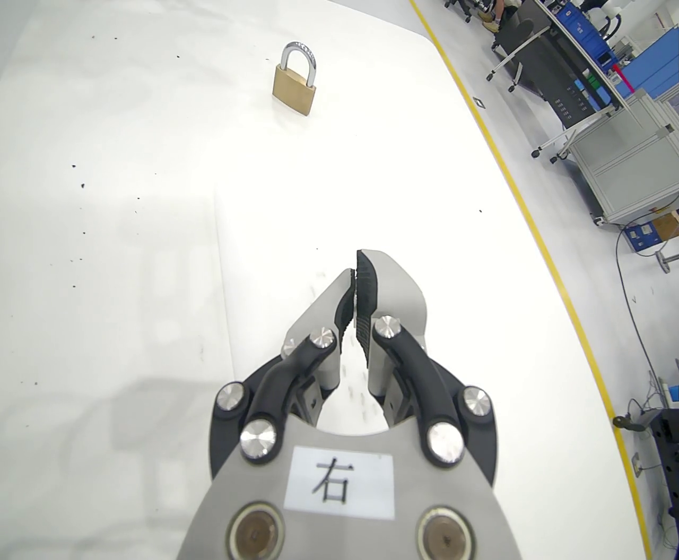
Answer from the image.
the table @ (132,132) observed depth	7.9in
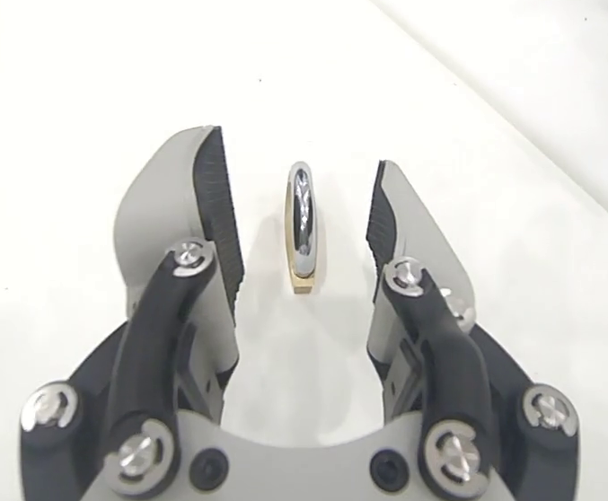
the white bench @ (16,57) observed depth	8.0in
